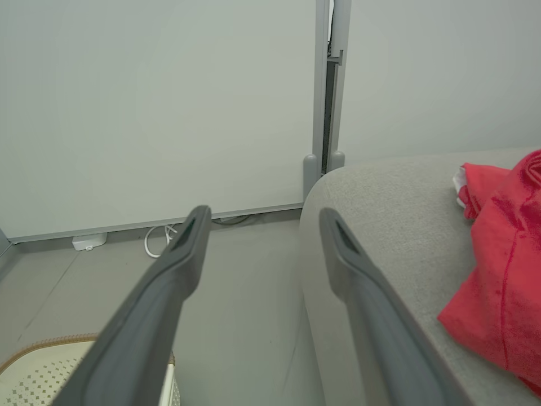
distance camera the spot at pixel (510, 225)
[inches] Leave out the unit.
7.6
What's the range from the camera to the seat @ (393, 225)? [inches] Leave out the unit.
13.1
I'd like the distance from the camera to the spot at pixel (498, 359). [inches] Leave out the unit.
7.0
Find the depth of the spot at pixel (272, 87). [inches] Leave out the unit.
26.3
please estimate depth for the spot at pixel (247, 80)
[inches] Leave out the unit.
25.7
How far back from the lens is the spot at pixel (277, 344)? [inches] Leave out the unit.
22.9
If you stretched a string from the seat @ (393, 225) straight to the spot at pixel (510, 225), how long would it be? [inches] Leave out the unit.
5.6
